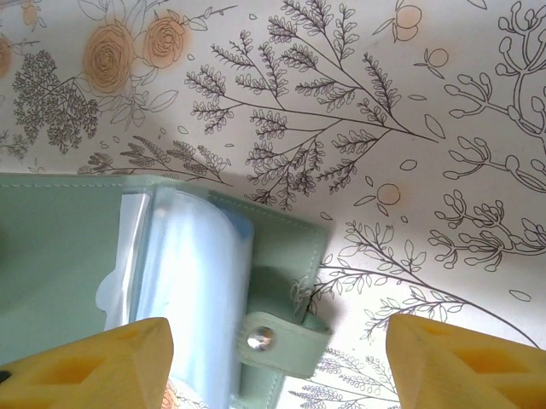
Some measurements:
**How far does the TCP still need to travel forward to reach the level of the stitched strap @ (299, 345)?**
about 2.9 centimeters

